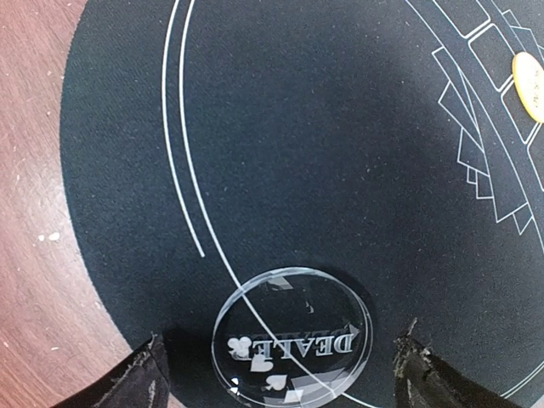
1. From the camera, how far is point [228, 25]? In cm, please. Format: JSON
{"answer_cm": 9.9}
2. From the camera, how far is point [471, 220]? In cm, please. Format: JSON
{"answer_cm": 11.6}
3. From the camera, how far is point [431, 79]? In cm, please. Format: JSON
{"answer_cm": 11.3}
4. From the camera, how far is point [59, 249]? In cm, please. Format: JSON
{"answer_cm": 9.1}
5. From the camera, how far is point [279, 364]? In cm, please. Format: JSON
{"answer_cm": 9.7}
